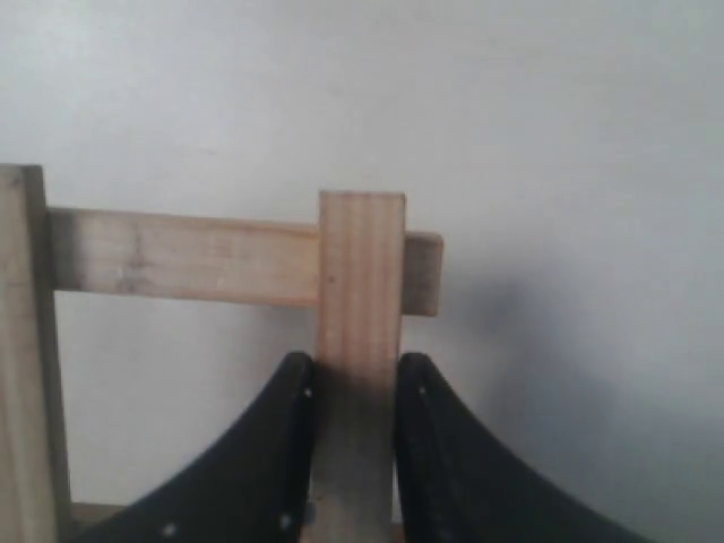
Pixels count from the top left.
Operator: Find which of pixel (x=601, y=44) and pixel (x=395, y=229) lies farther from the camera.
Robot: pixel (x=601, y=44)
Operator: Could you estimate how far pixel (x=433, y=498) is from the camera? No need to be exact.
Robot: 7 centimeters
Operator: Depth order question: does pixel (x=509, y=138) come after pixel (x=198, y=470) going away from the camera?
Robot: yes
